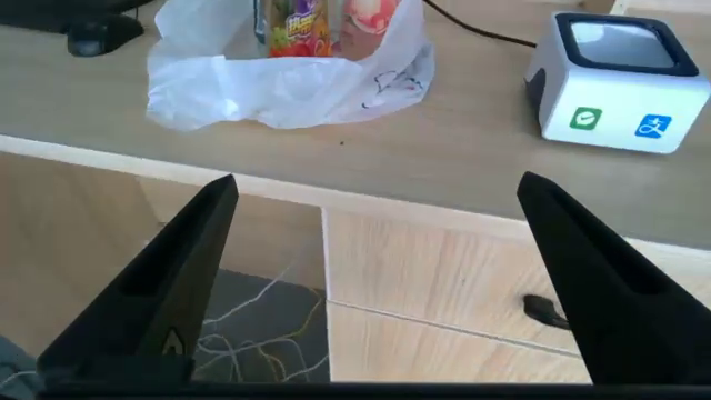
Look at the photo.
* **the surface at (494, 207) distance from viewpoint:** 23.5 centimetres
* **the surface at (68, 303) distance from viewpoint:** 95.1 centimetres
* **the surface at (307, 267) distance from viewpoint:** 114.9 centimetres
* **the surface at (539, 303) distance from viewpoint:** 27.8 centimetres
